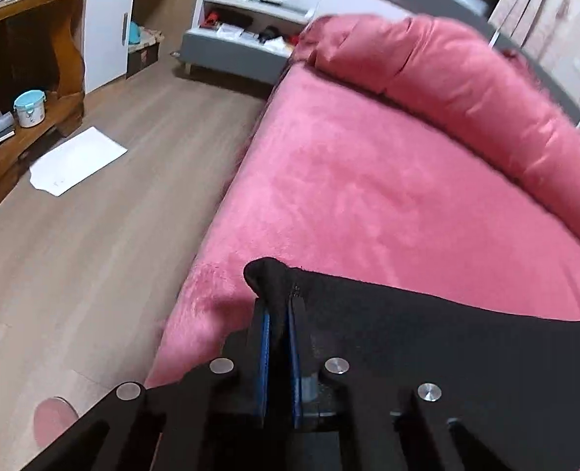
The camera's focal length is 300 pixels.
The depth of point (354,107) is 40.8 centimeters.
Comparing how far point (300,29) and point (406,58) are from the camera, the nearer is point (406,58).
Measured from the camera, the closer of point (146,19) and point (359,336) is point (359,336).
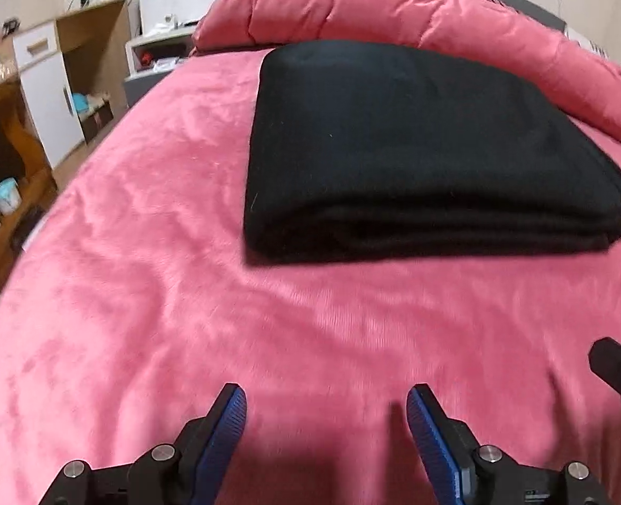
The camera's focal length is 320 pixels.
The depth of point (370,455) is 11.1 centimeters.
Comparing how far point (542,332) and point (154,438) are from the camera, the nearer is point (154,438).
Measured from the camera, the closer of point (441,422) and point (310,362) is point (441,422).
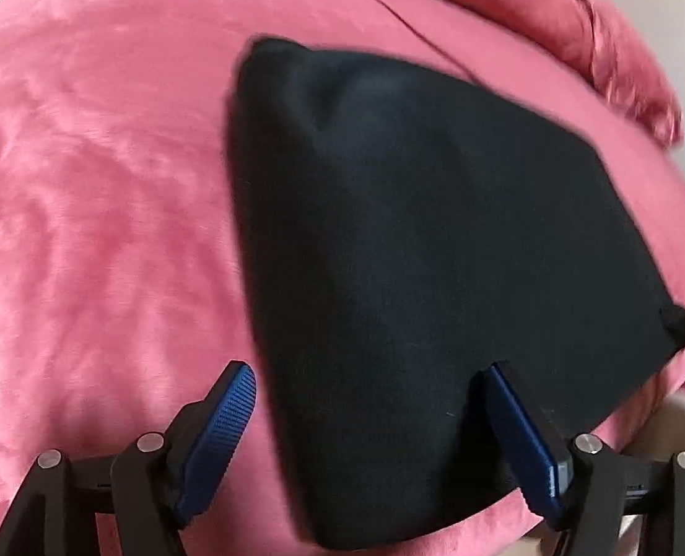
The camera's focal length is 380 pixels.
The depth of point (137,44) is 22.7 centimeters.
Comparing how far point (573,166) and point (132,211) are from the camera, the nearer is point (132,211).
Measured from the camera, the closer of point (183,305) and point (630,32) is point (183,305).
